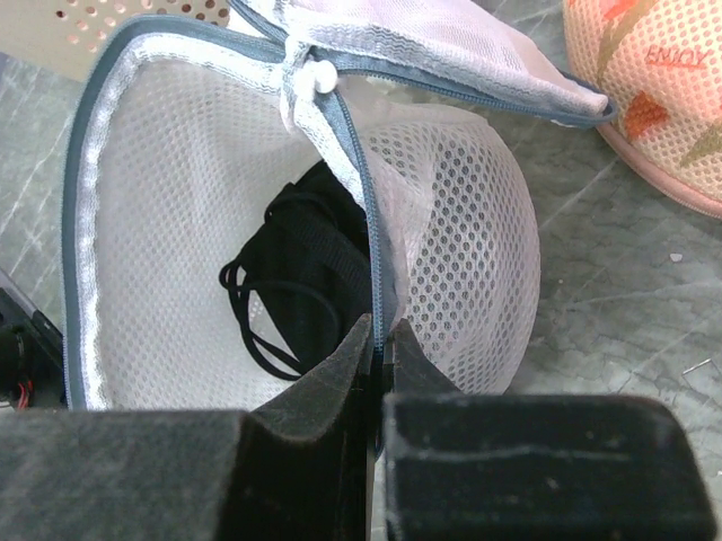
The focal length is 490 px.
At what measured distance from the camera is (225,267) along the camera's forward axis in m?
0.239

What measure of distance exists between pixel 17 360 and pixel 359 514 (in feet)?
1.593

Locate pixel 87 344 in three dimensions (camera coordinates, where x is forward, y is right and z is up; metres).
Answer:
(0.199, -0.106, -0.029)

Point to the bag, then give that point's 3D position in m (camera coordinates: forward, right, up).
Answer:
(176, 227), at (0.218, -0.079, 0.019)

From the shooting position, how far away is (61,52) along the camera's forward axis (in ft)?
0.976

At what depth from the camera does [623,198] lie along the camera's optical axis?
0.208m

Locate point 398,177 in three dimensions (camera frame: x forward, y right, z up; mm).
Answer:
(137, 11, 26)

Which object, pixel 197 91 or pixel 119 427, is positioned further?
pixel 197 91

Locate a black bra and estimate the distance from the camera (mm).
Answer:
(308, 281), 243 mm

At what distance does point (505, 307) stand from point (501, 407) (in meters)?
0.143

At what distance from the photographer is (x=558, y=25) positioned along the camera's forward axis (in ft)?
0.764

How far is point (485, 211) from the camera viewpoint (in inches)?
6.31

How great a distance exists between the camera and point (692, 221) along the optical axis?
192mm

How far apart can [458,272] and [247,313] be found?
12.9cm

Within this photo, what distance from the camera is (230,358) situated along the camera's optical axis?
240 mm

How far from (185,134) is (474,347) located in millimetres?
138

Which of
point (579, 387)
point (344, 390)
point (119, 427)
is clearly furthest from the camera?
point (579, 387)

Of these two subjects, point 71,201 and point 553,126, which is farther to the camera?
point 553,126

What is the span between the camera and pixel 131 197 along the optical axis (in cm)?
20.0
